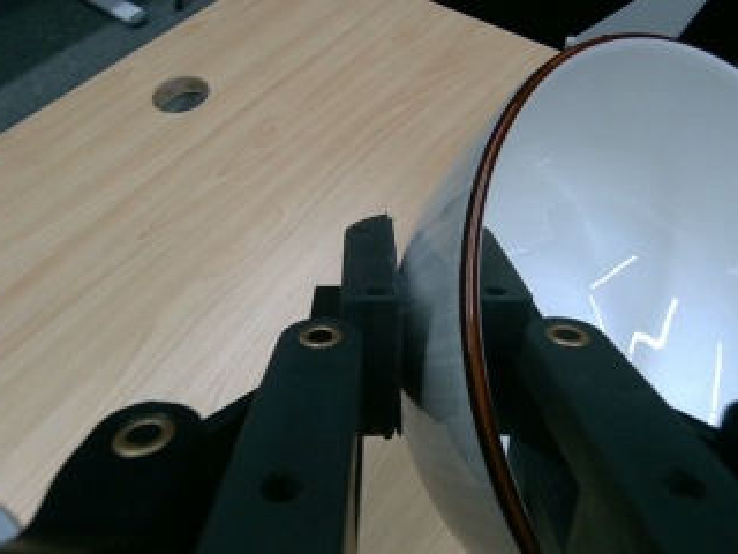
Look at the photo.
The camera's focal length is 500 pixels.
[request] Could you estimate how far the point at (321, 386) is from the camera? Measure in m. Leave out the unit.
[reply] 0.07
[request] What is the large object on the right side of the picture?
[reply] It is a white bowl with a brown rim.
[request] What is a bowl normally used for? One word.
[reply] Eating
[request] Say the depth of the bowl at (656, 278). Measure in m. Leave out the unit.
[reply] 0.17
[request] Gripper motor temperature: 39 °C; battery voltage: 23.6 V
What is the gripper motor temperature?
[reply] The gripper motor temperature is 39 °C.
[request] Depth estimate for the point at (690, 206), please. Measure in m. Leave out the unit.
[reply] 0.17
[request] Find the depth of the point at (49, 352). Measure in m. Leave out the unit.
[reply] 0.31
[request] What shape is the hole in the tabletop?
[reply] Round
